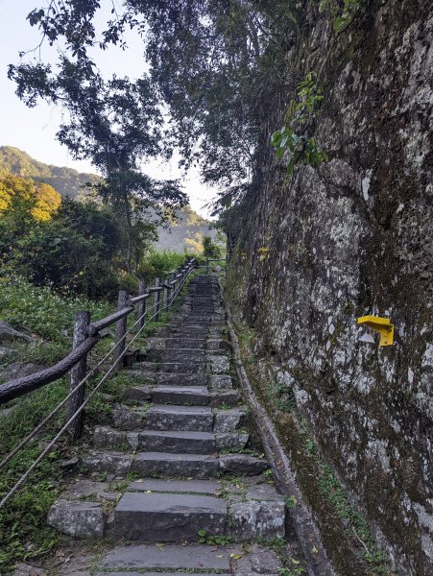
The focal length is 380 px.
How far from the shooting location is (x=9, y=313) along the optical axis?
21.9 feet

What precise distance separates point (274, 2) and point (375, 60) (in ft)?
11.9

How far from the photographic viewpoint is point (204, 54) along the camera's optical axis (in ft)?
26.0

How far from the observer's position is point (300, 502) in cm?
298

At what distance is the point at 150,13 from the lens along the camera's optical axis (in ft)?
25.9

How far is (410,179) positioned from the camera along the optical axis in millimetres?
2543

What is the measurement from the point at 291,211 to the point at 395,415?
11.0 ft

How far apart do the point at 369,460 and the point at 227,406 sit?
2046mm

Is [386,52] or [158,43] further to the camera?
[158,43]

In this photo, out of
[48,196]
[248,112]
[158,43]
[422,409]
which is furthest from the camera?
[48,196]

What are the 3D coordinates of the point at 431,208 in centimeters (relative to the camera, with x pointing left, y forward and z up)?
(-131, 230, 48)

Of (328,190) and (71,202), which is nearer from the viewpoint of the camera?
(328,190)

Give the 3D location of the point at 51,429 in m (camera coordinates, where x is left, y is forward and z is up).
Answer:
(1.52, 3.47, -1.31)

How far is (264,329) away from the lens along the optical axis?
5.53m

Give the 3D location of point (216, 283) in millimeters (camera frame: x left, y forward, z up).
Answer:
(0, 16531, 190)

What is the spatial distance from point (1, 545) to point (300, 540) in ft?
6.47

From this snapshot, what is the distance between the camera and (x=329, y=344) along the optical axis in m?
3.44

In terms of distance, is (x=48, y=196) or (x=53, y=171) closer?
(x=48, y=196)

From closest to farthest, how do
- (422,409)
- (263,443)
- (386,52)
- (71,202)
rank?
1. (422,409)
2. (386,52)
3. (263,443)
4. (71,202)

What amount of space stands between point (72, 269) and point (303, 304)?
27.7 feet

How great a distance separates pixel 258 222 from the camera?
25.5 feet

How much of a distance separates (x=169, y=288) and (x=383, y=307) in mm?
6849

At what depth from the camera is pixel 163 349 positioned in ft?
19.1
